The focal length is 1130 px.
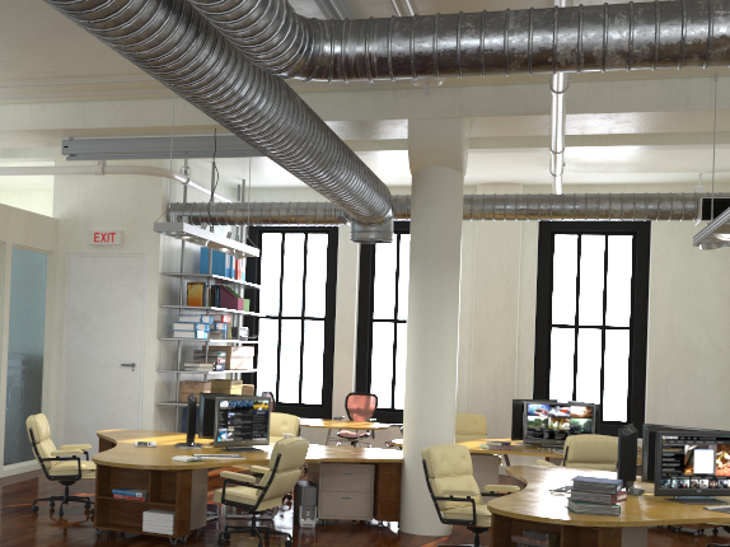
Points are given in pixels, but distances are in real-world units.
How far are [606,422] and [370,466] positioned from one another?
722 cm

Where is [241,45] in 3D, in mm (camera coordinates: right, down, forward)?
(-638, -1172, 5829)

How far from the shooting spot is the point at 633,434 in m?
9.95

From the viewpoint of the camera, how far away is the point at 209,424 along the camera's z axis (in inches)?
480

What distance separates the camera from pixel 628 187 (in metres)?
18.0

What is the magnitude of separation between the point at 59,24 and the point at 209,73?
10.7 ft

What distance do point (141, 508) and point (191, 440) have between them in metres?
1.30

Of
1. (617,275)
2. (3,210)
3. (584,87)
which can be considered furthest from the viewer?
(617,275)

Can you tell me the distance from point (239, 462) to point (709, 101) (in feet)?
17.8

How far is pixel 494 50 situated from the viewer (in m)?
6.33

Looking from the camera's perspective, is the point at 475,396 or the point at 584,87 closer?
the point at 584,87

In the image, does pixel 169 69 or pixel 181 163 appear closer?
pixel 169 69

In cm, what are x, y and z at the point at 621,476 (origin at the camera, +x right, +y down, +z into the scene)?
(201, 164, 956)

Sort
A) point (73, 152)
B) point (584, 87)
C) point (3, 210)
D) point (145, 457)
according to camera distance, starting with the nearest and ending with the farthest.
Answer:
point (145, 457)
point (584, 87)
point (73, 152)
point (3, 210)

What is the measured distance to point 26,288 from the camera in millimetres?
14639

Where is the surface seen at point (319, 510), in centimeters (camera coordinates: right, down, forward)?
(-47, 245, 1169)

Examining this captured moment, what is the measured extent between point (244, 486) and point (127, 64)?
4111 mm

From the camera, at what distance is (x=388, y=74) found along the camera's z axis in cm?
650

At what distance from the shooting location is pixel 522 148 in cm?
1407

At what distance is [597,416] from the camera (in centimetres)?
1416

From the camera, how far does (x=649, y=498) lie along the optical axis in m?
9.59

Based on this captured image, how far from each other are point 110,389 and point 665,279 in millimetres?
8394
